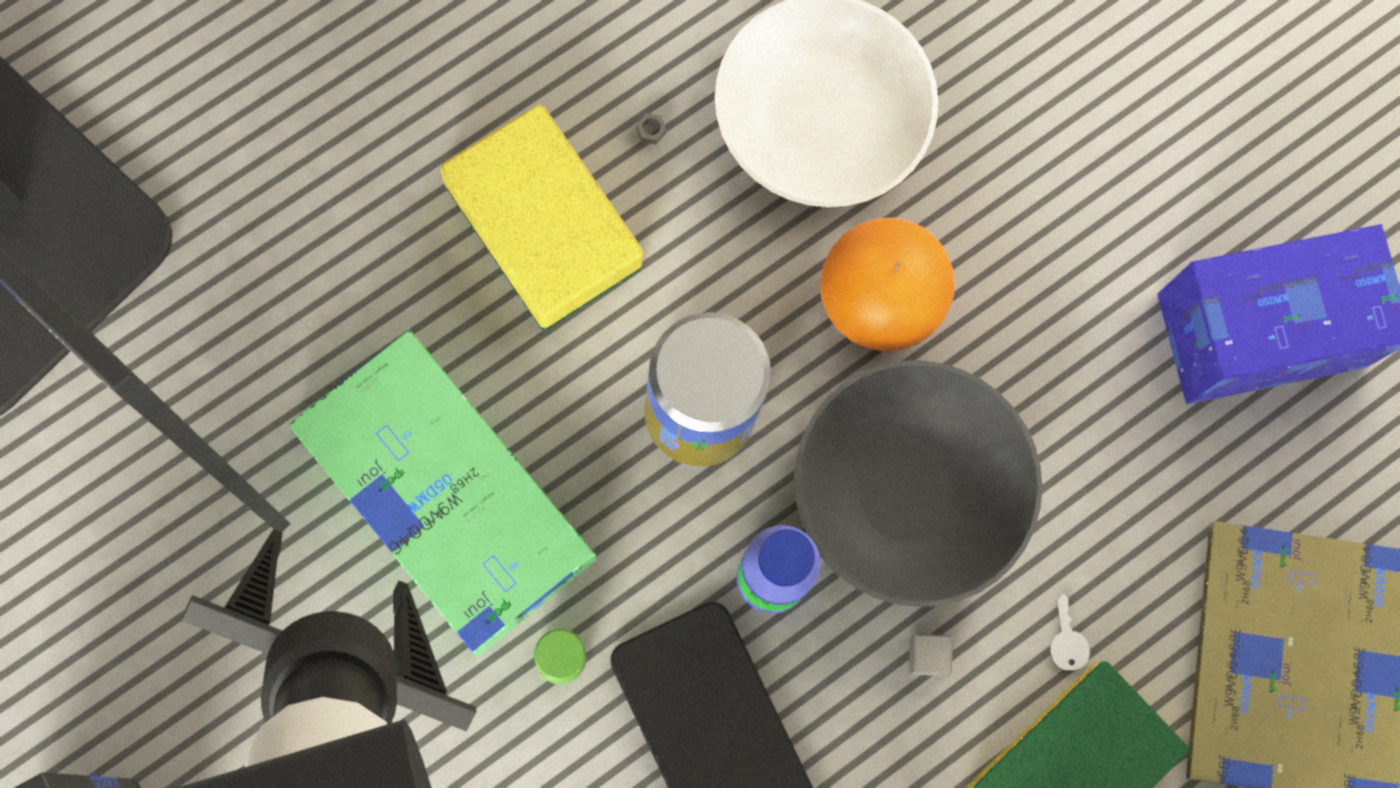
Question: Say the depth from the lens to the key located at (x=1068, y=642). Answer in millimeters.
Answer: 1200 millimetres

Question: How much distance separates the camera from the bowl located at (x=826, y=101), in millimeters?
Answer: 1259 millimetres

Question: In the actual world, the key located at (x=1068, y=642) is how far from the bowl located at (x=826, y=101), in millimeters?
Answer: 360 millimetres

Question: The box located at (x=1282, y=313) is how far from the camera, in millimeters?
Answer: 1170 millimetres

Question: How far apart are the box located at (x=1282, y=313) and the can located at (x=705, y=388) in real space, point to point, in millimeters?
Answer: 341 millimetres

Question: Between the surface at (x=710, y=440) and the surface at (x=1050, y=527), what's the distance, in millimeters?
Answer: 229 millimetres

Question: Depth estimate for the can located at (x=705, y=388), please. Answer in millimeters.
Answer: 1099 millimetres

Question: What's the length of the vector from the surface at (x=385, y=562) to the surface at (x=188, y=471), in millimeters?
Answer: 128 millimetres

